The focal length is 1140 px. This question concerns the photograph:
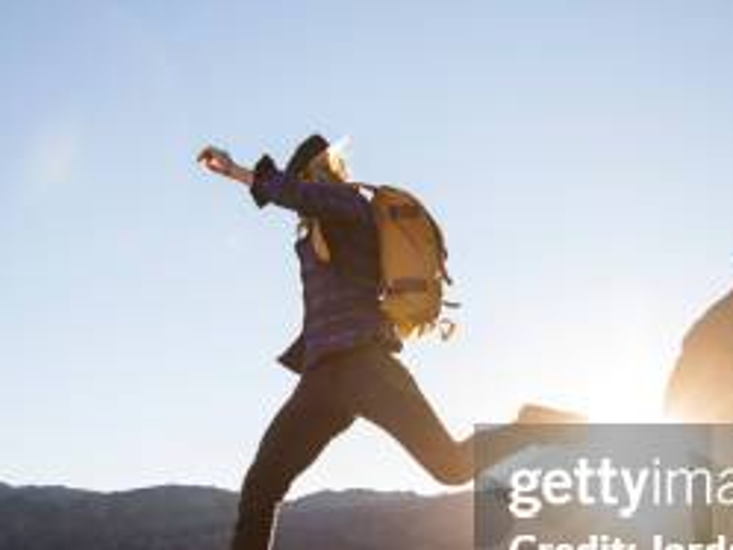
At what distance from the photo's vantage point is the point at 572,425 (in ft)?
12.3

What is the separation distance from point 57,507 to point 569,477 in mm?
61737

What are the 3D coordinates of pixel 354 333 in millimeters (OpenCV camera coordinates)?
(-39, 186, 3551)

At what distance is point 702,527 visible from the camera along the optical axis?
10.8 feet

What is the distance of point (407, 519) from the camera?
59159 mm

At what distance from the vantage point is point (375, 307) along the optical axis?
11.8ft

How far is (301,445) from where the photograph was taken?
11.8 feet

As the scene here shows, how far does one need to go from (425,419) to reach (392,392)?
132mm

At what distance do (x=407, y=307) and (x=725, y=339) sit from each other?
1.08m

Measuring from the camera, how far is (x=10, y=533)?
5693 cm

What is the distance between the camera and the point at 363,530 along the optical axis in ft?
186

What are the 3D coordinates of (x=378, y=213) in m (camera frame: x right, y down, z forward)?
(0.03, -0.20, 3.65)

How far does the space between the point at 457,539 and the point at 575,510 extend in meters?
52.6

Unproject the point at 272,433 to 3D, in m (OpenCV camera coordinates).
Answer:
(-0.30, 0.51, 3.61)

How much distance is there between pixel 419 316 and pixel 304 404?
461 millimetres

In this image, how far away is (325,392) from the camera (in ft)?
11.7

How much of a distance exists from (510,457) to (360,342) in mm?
631

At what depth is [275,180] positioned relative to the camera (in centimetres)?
360
